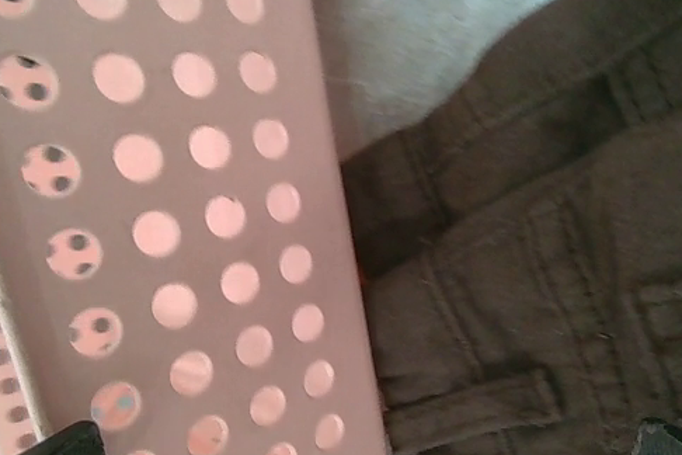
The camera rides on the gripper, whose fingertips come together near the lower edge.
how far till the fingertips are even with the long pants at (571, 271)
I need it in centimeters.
4.8 centimeters

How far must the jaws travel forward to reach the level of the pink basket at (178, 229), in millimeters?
30 millimeters

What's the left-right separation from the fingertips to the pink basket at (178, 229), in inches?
1.5 inches left

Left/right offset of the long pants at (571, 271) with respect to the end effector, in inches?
2.0 inches right

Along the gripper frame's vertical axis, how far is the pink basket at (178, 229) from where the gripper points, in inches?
1.1 inches up

